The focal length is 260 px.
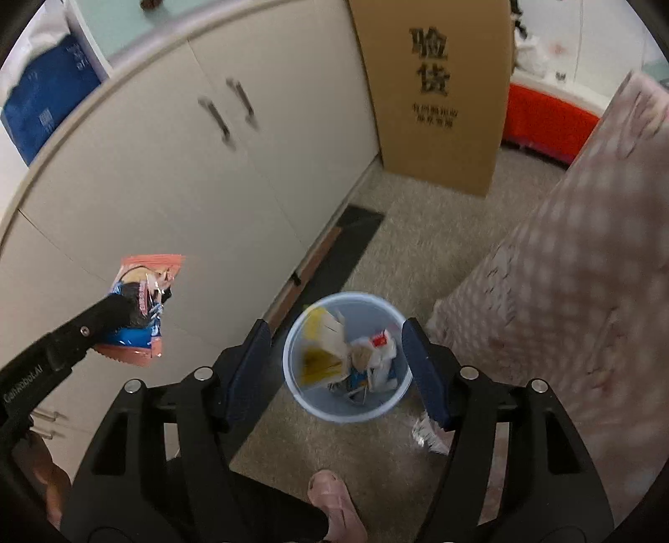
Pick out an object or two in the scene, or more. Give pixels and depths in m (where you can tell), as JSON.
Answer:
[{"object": "cardboard box", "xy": [435, 92], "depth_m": 0.602}, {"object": "pink patterned cover", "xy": [564, 292]}, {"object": "clear wrapper", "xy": [426, 434]}, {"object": "red crate", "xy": [543, 121]}, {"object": "pink sandal", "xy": [334, 501]}, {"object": "bin", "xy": [348, 404]}]

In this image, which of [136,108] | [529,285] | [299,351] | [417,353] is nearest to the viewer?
[417,353]

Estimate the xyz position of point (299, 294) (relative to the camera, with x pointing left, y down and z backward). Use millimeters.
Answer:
(115, 119, -814)

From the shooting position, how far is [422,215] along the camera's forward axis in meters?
0.85

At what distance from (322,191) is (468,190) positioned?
0.54 m

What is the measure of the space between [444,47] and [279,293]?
856 millimetres

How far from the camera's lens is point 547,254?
135 mm

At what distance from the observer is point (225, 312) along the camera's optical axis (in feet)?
1.91

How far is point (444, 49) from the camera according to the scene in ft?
1.52

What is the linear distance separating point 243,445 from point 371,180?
1.05 m

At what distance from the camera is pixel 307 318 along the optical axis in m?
0.49

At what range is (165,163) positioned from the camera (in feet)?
1.10

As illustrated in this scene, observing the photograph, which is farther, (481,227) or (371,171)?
(371,171)

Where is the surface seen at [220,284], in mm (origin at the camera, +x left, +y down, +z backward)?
(260, 63, -541)

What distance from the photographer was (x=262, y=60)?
39.3cm

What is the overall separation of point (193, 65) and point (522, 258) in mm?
517

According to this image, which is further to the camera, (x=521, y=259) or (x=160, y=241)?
(x=160, y=241)

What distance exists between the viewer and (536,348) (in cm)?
16.5
